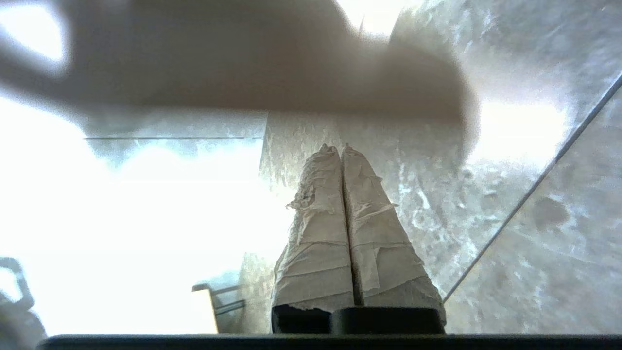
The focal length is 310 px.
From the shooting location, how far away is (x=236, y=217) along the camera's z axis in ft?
2.366

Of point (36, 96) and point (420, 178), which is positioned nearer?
point (420, 178)

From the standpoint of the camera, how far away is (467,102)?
0.238 meters

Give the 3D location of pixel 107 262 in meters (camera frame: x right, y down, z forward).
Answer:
(-0.418, 0.179, 0.635)

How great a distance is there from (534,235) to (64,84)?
1.779 feet

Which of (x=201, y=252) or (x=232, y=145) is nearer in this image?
(x=232, y=145)

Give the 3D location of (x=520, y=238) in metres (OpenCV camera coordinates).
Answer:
(0.138, 0.042, 0.209)

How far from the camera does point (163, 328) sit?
85.4 centimetres

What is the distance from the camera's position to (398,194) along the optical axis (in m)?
0.310

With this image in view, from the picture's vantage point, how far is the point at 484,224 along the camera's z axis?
0.759 ft

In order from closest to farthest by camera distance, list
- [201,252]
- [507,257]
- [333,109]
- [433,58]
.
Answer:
[507,257]
[433,58]
[333,109]
[201,252]

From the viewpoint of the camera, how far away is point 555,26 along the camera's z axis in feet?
0.607

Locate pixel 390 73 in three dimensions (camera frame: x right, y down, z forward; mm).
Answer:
(76, -99, 310)

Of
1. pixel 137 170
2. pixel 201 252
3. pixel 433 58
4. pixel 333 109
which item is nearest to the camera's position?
pixel 433 58

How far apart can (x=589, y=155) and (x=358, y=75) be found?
0.232 m

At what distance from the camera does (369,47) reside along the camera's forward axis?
0.337 metres

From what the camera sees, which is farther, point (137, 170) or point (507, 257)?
point (137, 170)

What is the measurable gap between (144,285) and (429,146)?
0.720m

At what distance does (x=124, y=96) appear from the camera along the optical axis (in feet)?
1.500

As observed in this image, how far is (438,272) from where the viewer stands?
271mm

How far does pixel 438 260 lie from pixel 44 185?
0.564 meters

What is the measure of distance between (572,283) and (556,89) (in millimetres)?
115

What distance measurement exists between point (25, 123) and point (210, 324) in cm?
54.0
